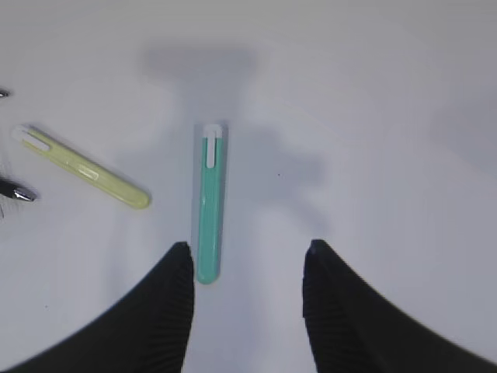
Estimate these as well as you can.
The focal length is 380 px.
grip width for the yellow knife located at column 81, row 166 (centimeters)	1.7
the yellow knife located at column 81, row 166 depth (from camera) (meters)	0.312
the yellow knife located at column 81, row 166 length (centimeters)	12.8
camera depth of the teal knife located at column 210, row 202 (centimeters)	29.9
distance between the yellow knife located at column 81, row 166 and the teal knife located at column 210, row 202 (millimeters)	111
